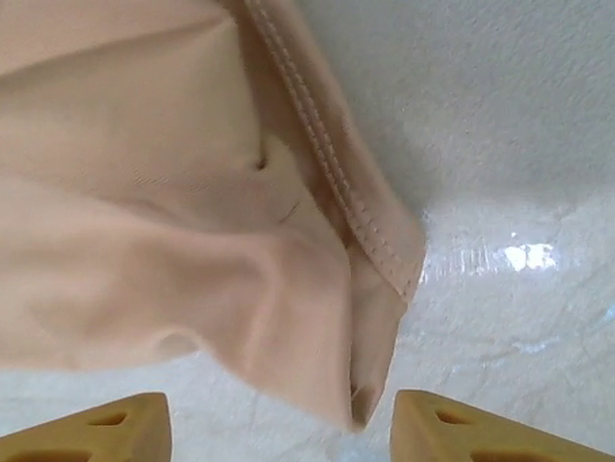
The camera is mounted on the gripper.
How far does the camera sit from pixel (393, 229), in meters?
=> 0.132
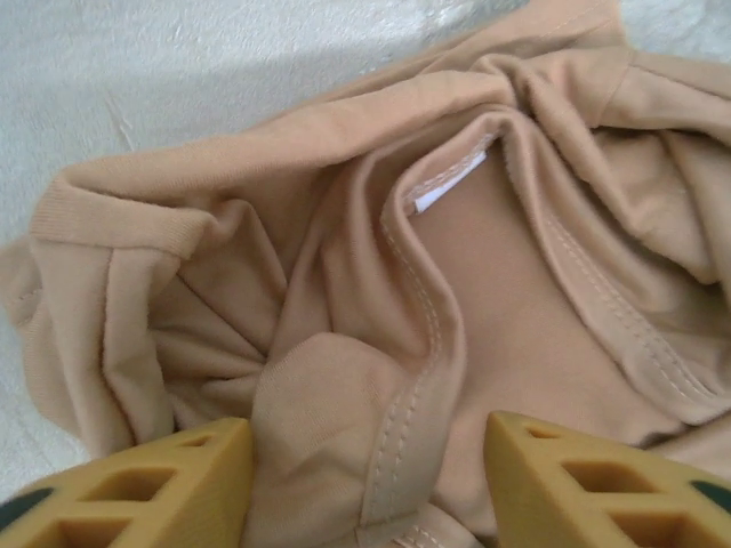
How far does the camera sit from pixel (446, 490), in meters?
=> 0.116
